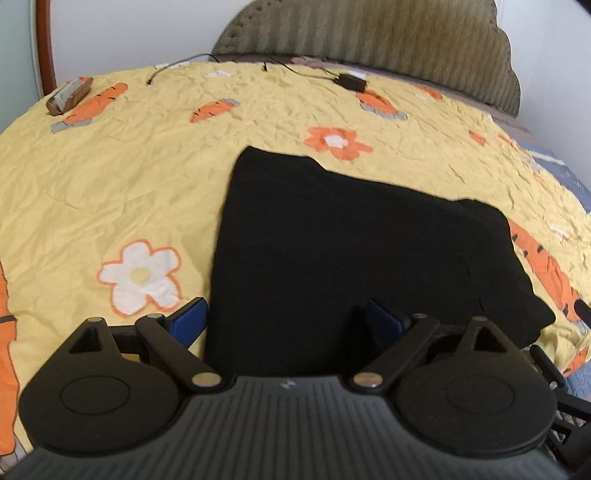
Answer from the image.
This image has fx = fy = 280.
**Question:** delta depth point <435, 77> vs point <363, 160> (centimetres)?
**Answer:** Around 87.1cm.

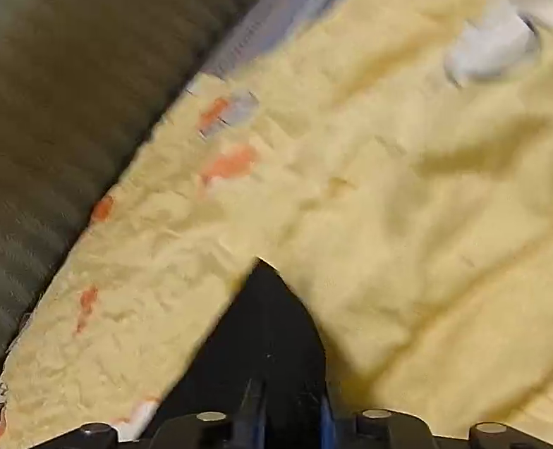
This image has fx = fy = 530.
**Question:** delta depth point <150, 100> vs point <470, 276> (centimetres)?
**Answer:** Around 120.2cm.

